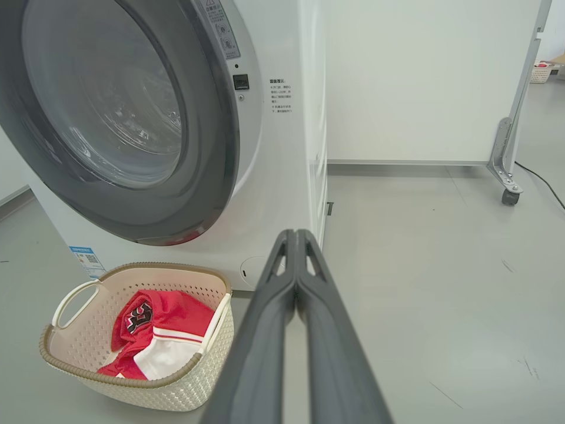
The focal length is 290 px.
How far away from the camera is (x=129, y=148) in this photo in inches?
21.68

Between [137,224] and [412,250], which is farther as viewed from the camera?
[412,250]

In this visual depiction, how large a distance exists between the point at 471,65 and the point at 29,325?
4.640 feet

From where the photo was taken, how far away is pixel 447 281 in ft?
2.22

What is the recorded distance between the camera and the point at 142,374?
18.70 inches

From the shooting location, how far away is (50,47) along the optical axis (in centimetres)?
47.2

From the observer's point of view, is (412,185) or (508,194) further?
(412,185)

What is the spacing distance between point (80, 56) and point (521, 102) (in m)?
1.15

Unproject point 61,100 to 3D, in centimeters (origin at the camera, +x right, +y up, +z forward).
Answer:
(-39.3, 19.8, 51.9)

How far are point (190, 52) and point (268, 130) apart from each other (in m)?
0.15

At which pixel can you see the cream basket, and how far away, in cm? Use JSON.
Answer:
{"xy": [85, 330], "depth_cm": 52.8}

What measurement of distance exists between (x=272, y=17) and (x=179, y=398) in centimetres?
56.7

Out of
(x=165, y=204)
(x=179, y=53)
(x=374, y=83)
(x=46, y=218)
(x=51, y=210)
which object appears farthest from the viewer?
(x=46, y=218)

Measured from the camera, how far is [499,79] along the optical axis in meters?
0.89

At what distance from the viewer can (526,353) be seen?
1.653 feet

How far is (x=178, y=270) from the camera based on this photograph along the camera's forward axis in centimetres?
58.4

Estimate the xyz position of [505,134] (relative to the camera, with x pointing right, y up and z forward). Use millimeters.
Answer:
(741, 258, 952)

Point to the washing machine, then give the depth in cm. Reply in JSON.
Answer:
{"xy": [284, 177], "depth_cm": 49.1}

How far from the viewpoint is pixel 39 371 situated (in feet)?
1.86
